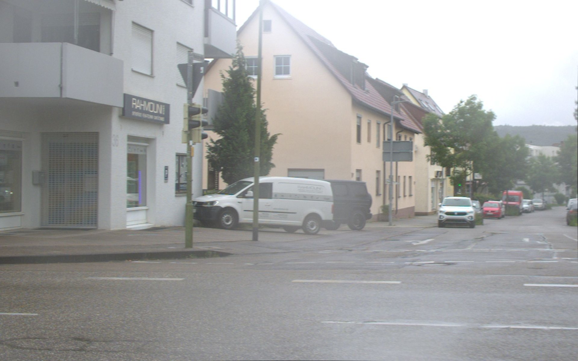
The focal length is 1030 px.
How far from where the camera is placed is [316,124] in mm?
52317

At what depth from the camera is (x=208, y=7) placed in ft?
114

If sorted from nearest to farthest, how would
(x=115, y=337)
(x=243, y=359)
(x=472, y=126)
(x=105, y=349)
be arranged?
(x=243, y=359) → (x=105, y=349) → (x=115, y=337) → (x=472, y=126)

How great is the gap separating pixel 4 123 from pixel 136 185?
444 cm

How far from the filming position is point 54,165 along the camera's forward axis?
27204 millimetres

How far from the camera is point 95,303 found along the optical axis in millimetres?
11508

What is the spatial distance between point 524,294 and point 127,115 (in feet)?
54.8

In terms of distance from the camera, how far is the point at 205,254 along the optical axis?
20.6 m

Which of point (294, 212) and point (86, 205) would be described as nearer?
point (86, 205)

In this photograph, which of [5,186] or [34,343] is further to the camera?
[5,186]

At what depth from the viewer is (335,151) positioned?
5210 cm

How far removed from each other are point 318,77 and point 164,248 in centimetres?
3223

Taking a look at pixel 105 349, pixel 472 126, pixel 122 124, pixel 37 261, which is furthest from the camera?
pixel 472 126

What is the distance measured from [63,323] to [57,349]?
143cm

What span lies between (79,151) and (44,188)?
1330mm

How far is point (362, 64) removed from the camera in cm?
5597

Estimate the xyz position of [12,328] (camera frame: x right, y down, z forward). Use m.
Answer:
(-2.65, 1.45, 9.93)

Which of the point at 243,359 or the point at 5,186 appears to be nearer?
the point at 243,359

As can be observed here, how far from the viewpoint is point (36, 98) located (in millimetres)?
24539

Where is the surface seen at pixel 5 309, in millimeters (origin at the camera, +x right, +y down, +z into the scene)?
(-3061, 1439, 11227)

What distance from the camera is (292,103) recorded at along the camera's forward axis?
173ft

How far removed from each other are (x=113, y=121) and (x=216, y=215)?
671 centimetres

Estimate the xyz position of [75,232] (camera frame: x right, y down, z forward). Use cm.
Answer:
(-507, 134, 2475)
